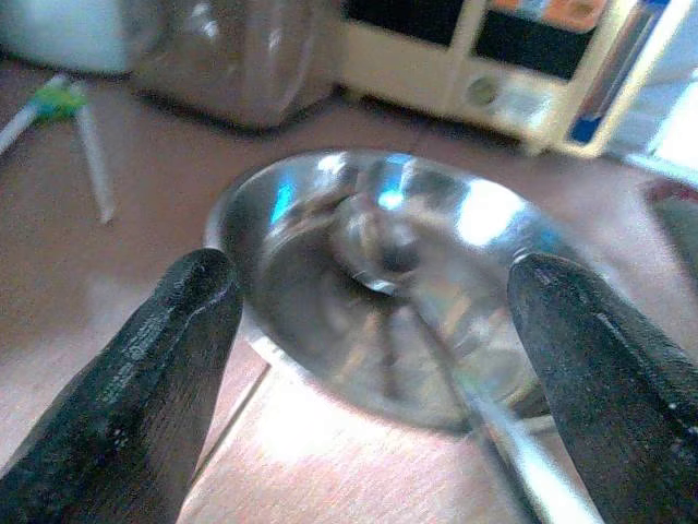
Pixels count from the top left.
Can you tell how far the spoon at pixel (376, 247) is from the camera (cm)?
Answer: Estimated at 20 cm.
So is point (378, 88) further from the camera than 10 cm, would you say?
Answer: yes
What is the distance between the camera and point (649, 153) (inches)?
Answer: Approximately 18 in.
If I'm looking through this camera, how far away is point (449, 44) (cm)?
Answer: Point (449, 44) sits about 31 cm away.
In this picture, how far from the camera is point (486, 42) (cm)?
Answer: 30 cm or so.
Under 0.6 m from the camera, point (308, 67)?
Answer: yes
